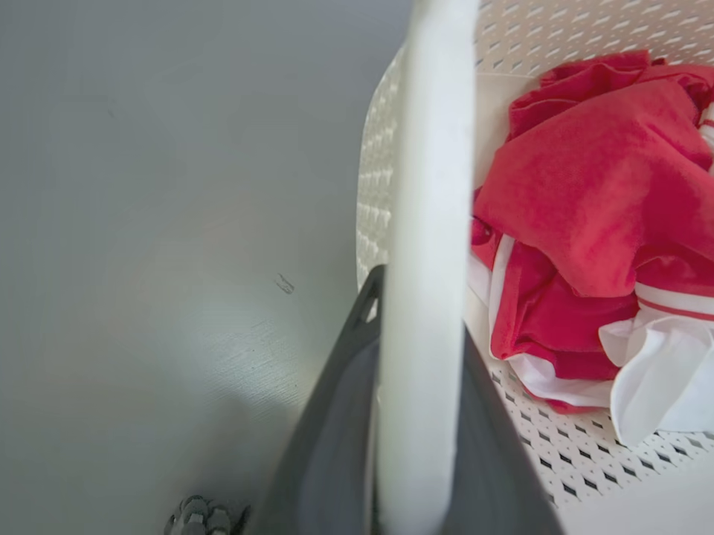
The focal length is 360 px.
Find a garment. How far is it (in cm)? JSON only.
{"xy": [656, 322], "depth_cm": 16.6}
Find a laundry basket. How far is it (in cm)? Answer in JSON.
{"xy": [695, 481], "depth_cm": 15.3}
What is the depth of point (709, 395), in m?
0.171
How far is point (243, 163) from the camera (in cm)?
22.6
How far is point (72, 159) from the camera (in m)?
0.217
